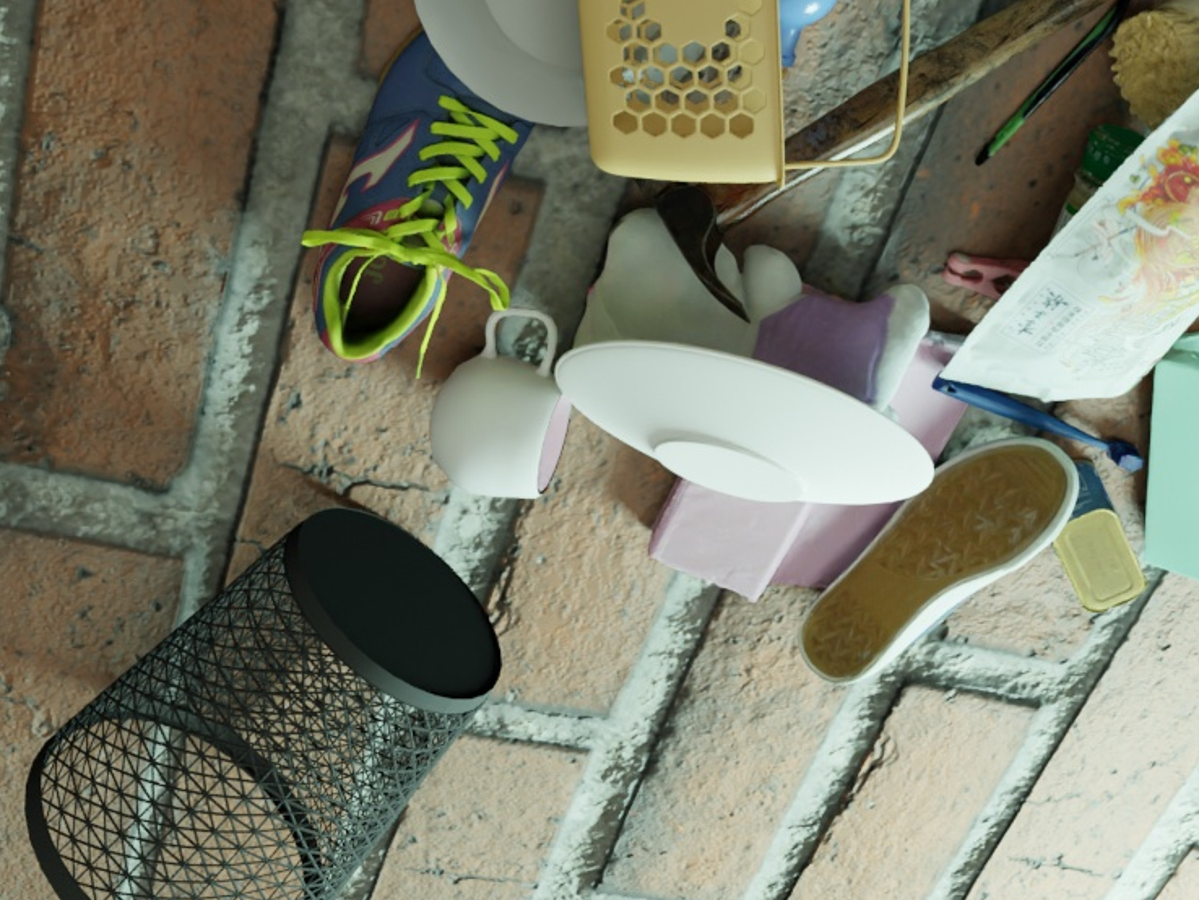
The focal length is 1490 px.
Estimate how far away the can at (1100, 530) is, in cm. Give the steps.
Edge pixels: (1076, 461), (1138, 595)
True size: about 10.5 cm
Size in pixels = sqrt((1138 - 1076)^2 + (595 - 461)^2) = 148 px
Distance from the camera = focal length * true size / size in pixels = 1490 * 10.5 / 148 = 105.7 cm
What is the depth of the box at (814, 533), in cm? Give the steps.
Edge pixels: (876, 298), (719, 588)
True size: about 22.1 cm
Size in pixels = sqrt((876 - 719)^2 + (588 - 298)^2) = 330 px
Distance from the camera = focal length * true size / size in pixels = 1490 * 22.1 / 330 = 99.8 cm
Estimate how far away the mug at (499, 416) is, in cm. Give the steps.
Edge pixels: (499, 309), (499, 498)
True size: about 11.7 cm
Size in pixels = 498 - 309 = 189 px
Distance from the camera = focal length * true size / size in pixels = 1490 * 11.7 / 189 = 92.2 cm
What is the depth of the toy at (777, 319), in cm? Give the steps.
Edge pixels: (600, 275), (911, 364)
True size: about 19.5 cm
Size in pixels = sqrt((911 - 600)^2 + (364 - 275)^2) = 323 px
Distance from the camera = focal length * true size / size in pixels = 1490 * 19.5 / 323 = 90.0 cm
